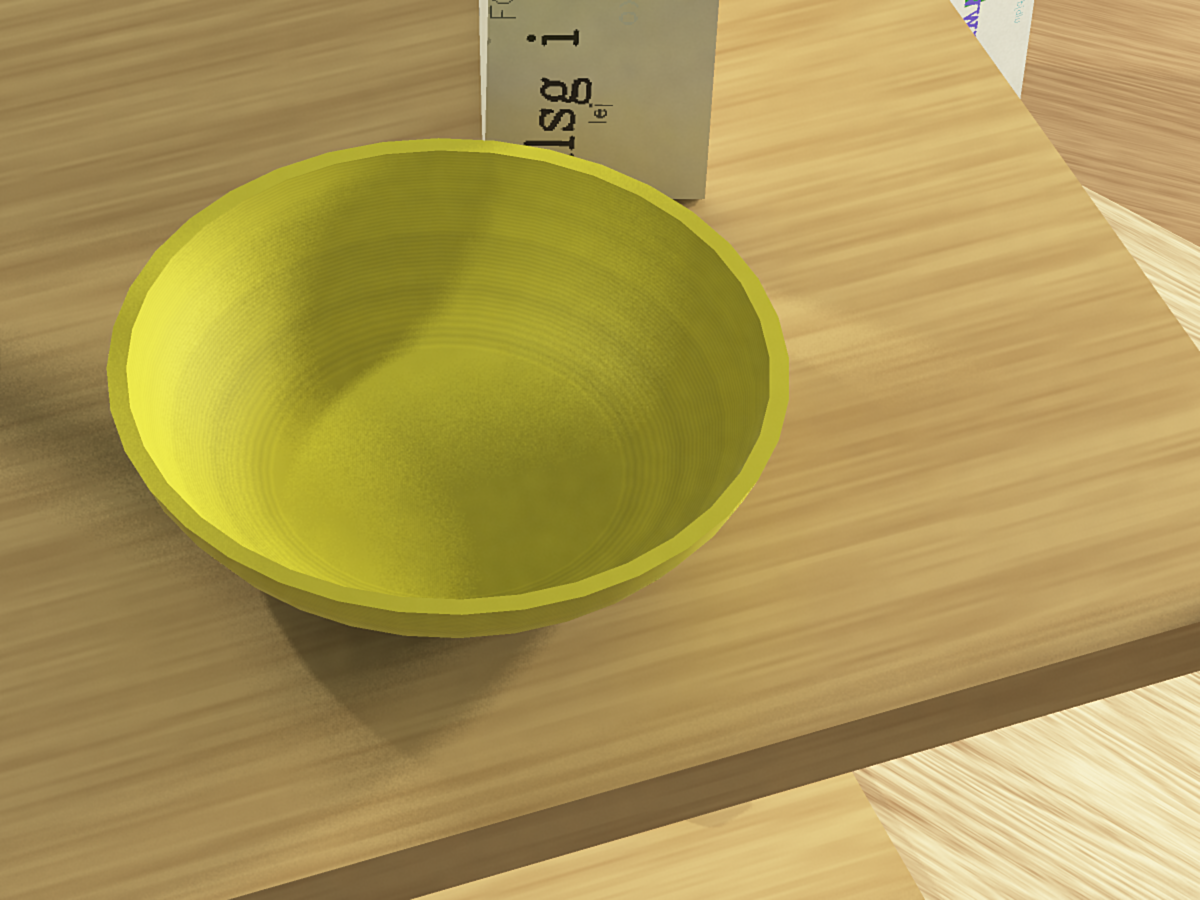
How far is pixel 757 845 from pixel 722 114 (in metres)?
0.217

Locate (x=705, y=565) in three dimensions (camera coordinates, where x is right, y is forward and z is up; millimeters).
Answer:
(16, 646, -18)

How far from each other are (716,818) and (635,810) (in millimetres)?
272

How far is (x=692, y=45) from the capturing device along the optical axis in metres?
0.681

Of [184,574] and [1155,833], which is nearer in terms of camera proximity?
[184,574]

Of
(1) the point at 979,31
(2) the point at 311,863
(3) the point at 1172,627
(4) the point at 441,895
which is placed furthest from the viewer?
(1) the point at 979,31

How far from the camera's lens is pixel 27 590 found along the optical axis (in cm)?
63.8

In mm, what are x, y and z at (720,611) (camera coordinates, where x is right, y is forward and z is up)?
(19, 640, -25)

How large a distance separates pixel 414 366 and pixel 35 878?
4.55 inches

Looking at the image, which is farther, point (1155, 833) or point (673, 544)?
point (1155, 833)

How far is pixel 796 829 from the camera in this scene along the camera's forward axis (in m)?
0.888

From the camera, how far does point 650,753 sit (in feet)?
2.031

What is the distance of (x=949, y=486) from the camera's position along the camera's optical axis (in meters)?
0.660

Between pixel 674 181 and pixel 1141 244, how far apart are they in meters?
0.361

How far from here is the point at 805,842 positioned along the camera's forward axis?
0.886 metres

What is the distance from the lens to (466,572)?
2.093ft

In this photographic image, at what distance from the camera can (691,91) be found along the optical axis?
0.688 m

